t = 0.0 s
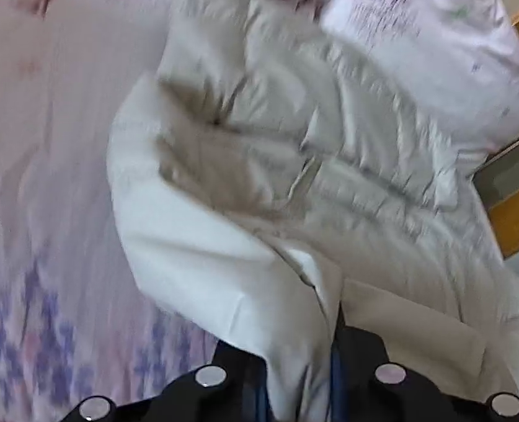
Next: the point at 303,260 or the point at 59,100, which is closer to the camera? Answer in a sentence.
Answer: From the camera's viewpoint, the closer of the point at 303,260 and the point at 59,100 is the point at 303,260.
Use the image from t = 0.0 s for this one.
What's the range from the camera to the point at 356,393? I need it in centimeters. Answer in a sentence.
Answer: The camera sees the point at 356,393 at a depth of 7.5 cm.
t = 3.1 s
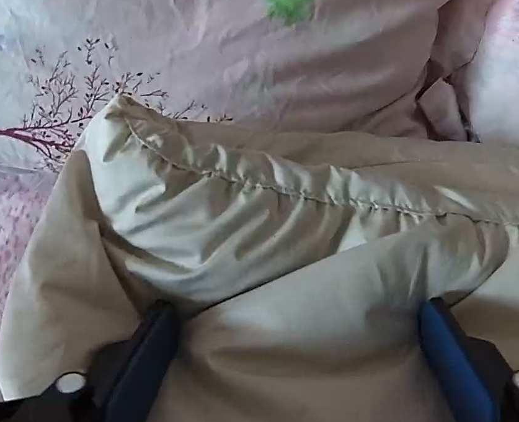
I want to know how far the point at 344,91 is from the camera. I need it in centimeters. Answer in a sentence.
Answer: The camera depth at the point at 344,91 is 19.9 cm.
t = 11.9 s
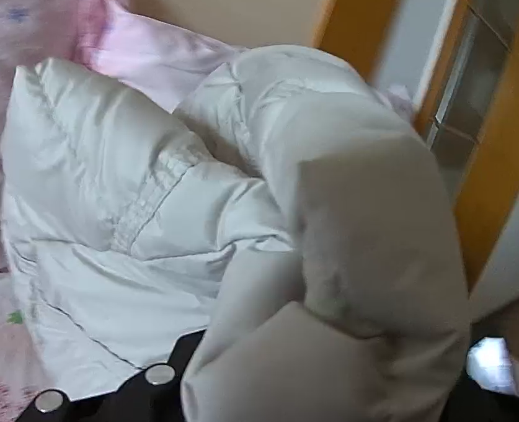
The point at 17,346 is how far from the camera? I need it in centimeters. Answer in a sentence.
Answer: Relative to the camera, the point at 17,346 sits at a depth of 29.7 cm.
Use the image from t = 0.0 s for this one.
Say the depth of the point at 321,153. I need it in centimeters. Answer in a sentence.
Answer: The camera's distance to the point at 321,153 comes out to 31.0 cm.
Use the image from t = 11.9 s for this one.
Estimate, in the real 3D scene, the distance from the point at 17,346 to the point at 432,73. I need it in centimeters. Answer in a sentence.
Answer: The real-world distance between the point at 17,346 and the point at 432,73 is approximately 97.9 cm.
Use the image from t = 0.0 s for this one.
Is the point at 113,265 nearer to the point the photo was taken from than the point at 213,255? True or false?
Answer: false
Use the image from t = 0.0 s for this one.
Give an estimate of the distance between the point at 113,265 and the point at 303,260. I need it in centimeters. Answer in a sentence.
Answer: The point at 113,265 and the point at 303,260 sit about 13.6 cm from each other.
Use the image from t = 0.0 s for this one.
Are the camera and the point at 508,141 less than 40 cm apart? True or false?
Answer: false
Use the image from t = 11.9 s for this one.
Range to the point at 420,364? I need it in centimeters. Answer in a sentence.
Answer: Seen from the camera, the point at 420,364 lies at a depth of 6.0 cm.
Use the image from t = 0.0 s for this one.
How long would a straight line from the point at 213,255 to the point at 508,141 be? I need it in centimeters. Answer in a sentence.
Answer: The distance from the point at 213,255 to the point at 508,141 is 86.9 cm.
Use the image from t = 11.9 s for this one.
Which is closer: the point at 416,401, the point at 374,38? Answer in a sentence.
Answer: Between the point at 416,401 and the point at 374,38, the lens is nearest to the point at 416,401.
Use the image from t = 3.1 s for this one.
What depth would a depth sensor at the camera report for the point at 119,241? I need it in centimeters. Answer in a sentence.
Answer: The point at 119,241 is at a depth of 11.9 cm.
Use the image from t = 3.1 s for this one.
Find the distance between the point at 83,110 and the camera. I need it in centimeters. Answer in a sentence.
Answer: The image puts the point at 83,110 at a depth of 18.0 cm.
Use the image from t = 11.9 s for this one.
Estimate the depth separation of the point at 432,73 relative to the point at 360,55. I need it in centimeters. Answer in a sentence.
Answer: With the point at 360,55 set to zero depth, the point at 432,73 sits at 12.4 cm.
